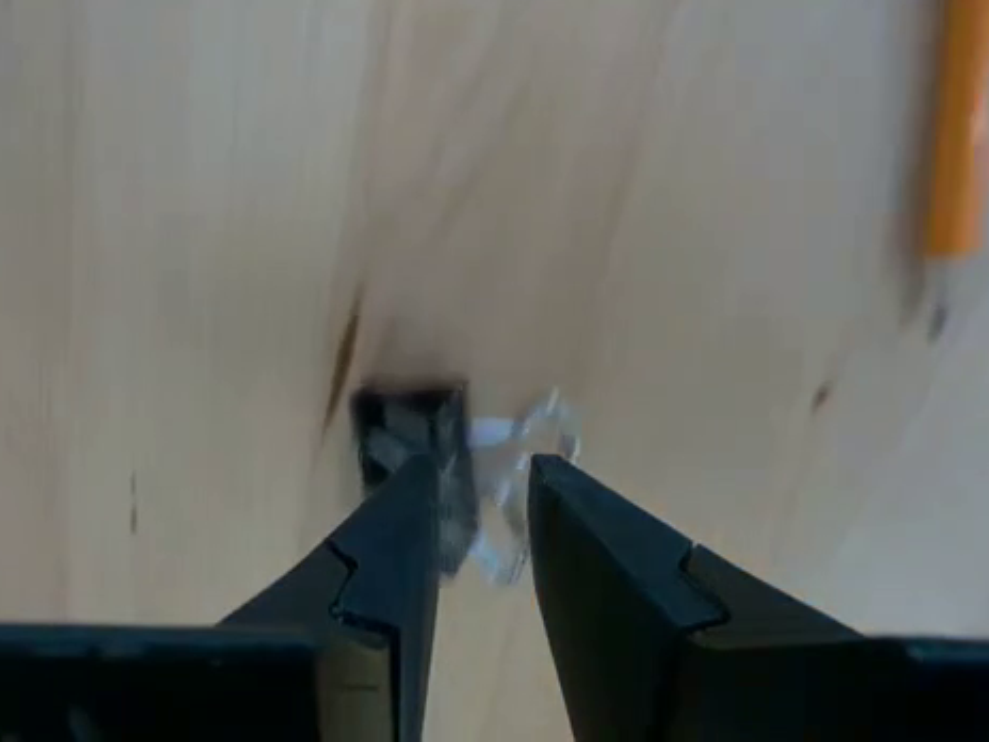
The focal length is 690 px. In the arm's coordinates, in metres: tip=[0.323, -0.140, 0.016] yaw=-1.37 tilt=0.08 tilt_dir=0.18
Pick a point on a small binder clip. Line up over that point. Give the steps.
Small binder clip: at (412, 418)
Going straight down, the gripper lands at: (453, 434)
Offset right in the image ≈ -0.008 m
Offset up in the image ≈ 0.004 m
Image right, in the arm's axes = (cos(yaw), sin(yaw)) = (cos(-1.37), sin(-1.37)) = (0.199, -0.980)
Image up, in the arm's axes = (-sin(yaw), cos(yaw)) = (0.980, 0.199)
Move = offset right × image right + offset up × image up = -0.008 × (0.199, -0.980) + 0.004 × (0.980, 0.199) = (0.002, 0.009) m
New position = tip + move = (0.323, -0.140) + (0.002, 0.009) = (0.325, -0.131) m
Length of the move = √(0.002² + 0.009²) = 0.009 m
Already lined up (within 0.02 m)? 0.009 < 0.02, so yes
